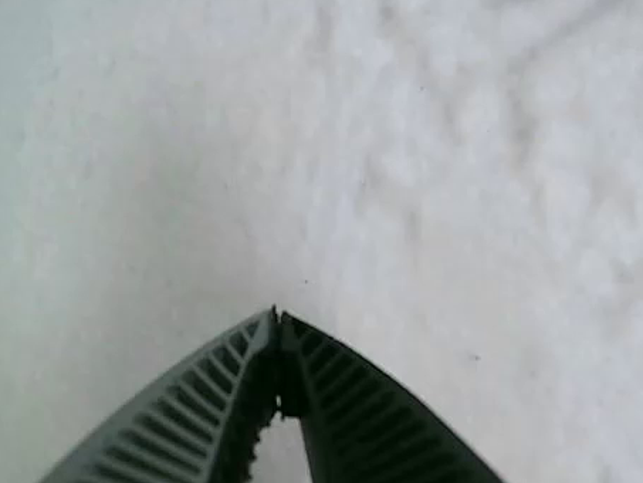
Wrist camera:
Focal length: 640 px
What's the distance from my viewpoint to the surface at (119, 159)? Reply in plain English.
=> Approximately 214 millimeters.
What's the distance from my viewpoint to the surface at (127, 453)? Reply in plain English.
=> Approximately 90 millimeters.
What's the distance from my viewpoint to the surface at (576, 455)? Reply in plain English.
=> Approximately 146 millimeters.
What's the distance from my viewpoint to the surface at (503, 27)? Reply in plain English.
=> Approximately 175 millimeters.
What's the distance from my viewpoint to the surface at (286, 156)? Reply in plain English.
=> Approximately 191 millimeters.
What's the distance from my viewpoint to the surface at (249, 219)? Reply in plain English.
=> Approximately 190 millimeters.
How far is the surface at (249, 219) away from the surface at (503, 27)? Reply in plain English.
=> Approximately 90 millimeters.
